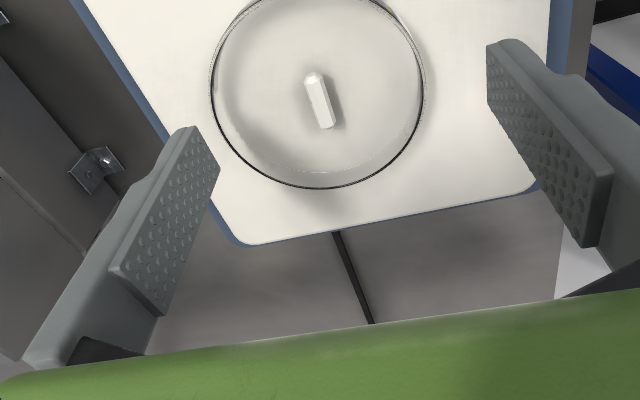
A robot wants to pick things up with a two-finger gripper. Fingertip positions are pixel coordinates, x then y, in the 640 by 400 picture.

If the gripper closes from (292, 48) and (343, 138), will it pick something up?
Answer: Yes

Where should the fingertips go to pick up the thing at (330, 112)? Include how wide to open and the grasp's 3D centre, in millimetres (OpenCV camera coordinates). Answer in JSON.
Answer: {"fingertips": [[285, 105], [356, 88]], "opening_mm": 31, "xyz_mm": [0, -44, 166]}

